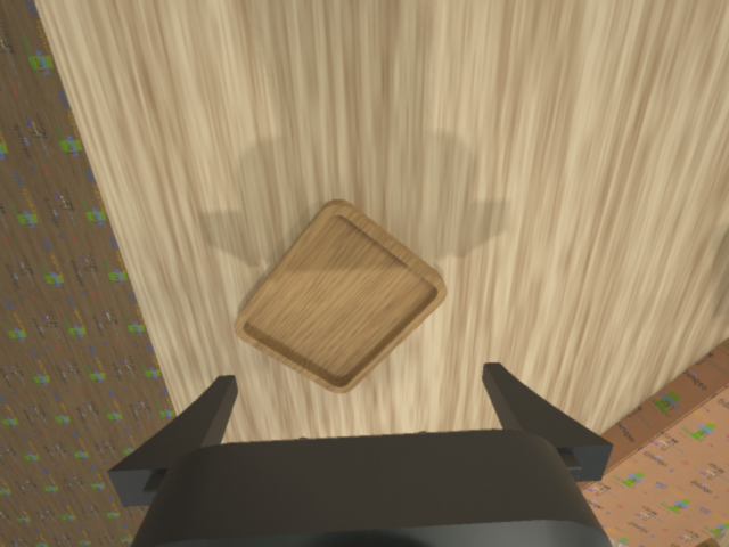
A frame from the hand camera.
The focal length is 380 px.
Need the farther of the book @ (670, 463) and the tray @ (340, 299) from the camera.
the book
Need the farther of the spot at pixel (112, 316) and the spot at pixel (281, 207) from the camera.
the spot at pixel (112, 316)
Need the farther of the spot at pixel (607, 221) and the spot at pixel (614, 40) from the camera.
the spot at pixel (607, 221)
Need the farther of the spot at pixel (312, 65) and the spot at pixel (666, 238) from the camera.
the spot at pixel (666, 238)
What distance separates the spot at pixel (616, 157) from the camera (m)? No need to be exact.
approximately 0.20 meters
